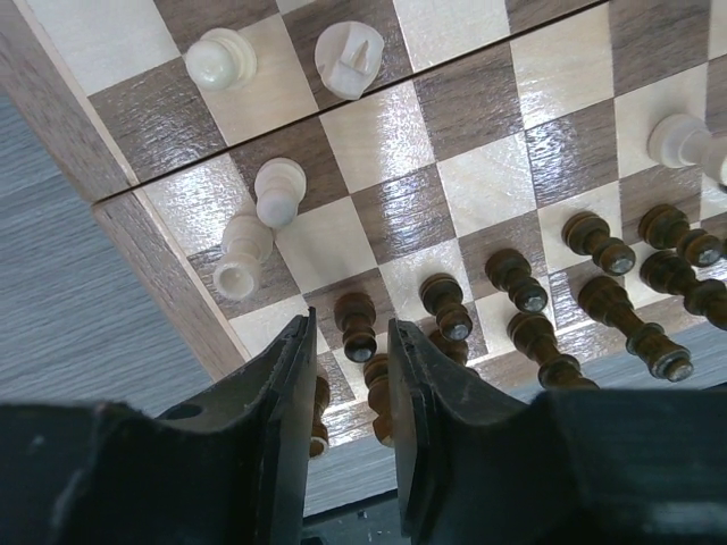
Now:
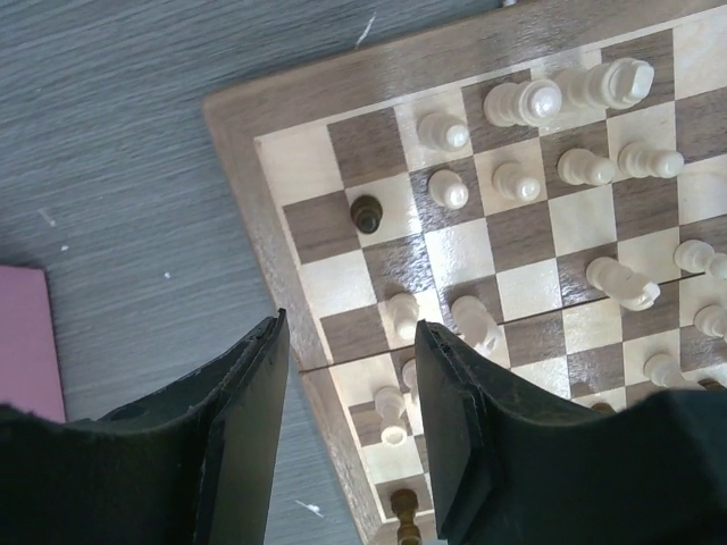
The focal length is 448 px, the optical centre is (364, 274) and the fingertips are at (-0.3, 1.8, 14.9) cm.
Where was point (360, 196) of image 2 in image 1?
out of view
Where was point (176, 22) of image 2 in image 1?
out of view
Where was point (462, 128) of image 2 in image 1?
out of view
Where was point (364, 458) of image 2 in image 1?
[233, 334]
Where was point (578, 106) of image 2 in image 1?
out of view
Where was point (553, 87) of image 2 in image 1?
out of view
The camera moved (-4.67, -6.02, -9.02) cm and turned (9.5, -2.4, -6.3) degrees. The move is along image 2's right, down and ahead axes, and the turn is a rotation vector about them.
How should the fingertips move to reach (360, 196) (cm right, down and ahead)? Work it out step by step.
In image 1: out of view, so can't triangulate
Depth ≈ 20.7 cm
Right of the camera = (x − centre x) × depth ÷ focal length = (360 − 364) × 20.7 ÷ 448 = -0.2 cm
Down from the camera = (y − centre y) × depth ÷ focal length = (196 − 274) × 20.7 ÷ 448 = -3.6 cm
From the fingertips = (right, down, depth) − fingertips = (-0.2, -3.6, 20.7) − (-0.3, 1.8, 14.9) = (0.1, -5.4, 5.8) cm
Would the fingertips close on that exact spot? no
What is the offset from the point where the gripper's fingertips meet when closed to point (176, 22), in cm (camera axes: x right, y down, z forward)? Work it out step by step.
In image 1: out of view, so can't triangulate
Depth ≈ 20.4 cm
Right of the camera ≈ -8.7 cm
Down from the camera ≈ -11.7 cm
From the fingertips = (right, down, depth) − fingertips = (-8.7, -11.7, 20.4) − (-0.3, 1.8, 14.9) = (-8.4, -13.5, 5.5) cm
Would the fingertips close on that exact spot? no
